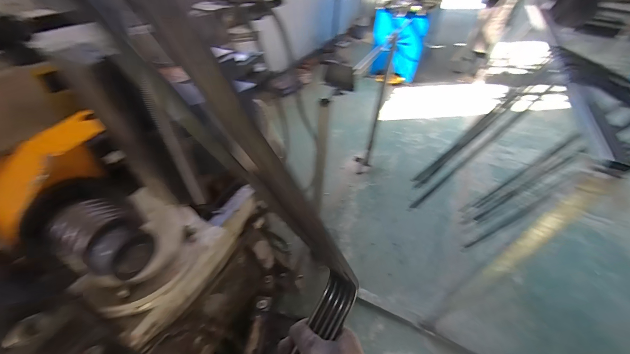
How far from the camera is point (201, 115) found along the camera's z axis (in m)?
1.231

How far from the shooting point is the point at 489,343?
1.420 metres

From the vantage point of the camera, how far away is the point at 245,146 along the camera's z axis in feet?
4.504

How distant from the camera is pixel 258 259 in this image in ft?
4.481

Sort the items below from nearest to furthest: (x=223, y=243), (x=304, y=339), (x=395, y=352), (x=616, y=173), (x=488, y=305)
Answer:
(x=304, y=339), (x=616, y=173), (x=223, y=243), (x=395, y=352), (x=488, y=305)

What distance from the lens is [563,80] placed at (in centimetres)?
92.0

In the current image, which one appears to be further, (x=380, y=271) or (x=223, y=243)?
(x=380, y=271)

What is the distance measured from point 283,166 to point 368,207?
2.767 ft

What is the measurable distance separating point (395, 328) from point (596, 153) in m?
1.121

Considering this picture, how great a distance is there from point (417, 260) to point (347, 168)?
0.895m

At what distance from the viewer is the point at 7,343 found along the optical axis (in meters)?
0.287

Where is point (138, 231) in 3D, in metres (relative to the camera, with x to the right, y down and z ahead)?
(-0.234, 0.072, 0.360)

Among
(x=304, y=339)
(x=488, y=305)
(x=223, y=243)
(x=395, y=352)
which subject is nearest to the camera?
(x=304, y=339)

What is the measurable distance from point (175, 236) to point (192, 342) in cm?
52.3

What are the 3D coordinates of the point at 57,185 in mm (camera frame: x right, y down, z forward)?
(-344, 12, 363)

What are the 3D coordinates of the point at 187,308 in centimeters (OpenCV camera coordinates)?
(-50.1, 51.7, 106.8)

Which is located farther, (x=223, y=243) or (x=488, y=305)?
(x=488, y=305)

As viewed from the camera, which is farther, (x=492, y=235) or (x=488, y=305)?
(x=492, y=235)

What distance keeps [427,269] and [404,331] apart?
40.9cm

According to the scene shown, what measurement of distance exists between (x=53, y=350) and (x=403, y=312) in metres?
1.424

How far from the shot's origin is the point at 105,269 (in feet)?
1.086

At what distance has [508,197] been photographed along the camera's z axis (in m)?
1.811

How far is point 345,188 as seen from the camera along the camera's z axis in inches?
83.20
